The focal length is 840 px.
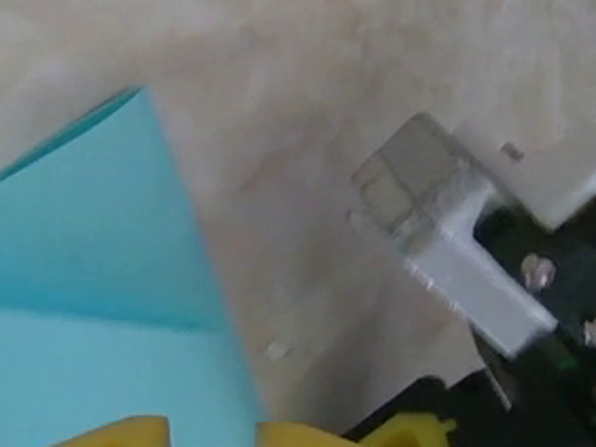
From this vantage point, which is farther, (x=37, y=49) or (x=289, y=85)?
(x=289, y=85)

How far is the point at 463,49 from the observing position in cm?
31.0

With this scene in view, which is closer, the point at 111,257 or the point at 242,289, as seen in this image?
the point at 111,257

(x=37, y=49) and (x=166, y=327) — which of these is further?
(x=166, y=327)

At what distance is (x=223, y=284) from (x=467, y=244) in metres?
0.06

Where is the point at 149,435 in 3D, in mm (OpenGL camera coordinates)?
(-15, -22, -86)

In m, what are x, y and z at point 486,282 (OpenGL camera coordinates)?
(0.035, -0.011, -0.164)

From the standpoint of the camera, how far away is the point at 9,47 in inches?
5.76

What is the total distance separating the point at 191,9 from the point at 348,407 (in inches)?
4.91

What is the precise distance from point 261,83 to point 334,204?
0.05 metres

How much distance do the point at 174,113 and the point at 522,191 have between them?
75mm

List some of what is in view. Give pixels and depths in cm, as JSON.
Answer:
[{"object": "paper", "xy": [30, 320], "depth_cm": 15.2}]

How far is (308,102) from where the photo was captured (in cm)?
22.7

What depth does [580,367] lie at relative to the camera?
20.2cm

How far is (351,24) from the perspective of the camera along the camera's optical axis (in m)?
0.24

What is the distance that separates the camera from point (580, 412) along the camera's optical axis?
198 mm

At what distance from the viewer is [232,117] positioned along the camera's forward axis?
0.658 feet

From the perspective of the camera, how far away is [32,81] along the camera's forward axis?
15.1cm
